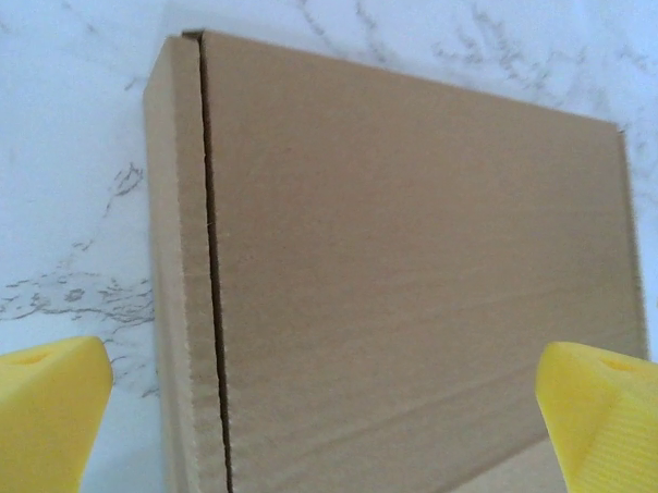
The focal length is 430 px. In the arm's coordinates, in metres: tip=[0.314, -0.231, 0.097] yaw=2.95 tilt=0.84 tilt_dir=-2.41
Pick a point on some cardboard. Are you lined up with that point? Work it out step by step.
Cardboard: pixel (379, 239)
Where the gripper would land if lowered straight down: (257, 343)
Gap right in the image ≈ 0.045 m
Gap up in the image ≈ 0.033 m
Image right, in the arm's axes = (cos(yaw), sin(yaw)) = (cos(2.95), sin(2.95)) = (-0.982, 0.190)
Image up, in the arm's axes = (-sin(yaw), cos(yaw)) = (-0.190, -0.982)
Move = gap right * image right + gap up * image up = 0.045 * (-0.982, 0.190) + 0.033 * (-0.190, -0.982) = (-0.050, -0.024) m
Goal = tip + move = (0.314, -0.231) + (-0.050, -0.024) = (0.264, -0.255) m
Distance to move = sqrt((-0.050)^2 + (-0.024)^2) = 0.055 m
Lined up (within 0.02 m)? 0.055 >= 0.02, so no
